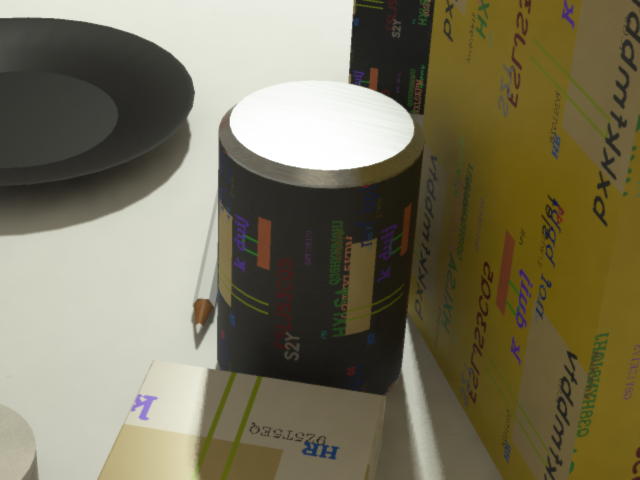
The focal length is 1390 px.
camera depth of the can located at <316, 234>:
47.9 cm
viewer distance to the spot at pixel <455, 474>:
50.8 cm
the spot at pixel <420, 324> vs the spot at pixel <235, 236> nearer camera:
The spot at pixel <235, 236>
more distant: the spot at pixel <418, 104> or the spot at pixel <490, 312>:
The spot at pixel <418, 104>
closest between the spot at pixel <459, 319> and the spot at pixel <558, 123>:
The spot at pixel <558, 123>
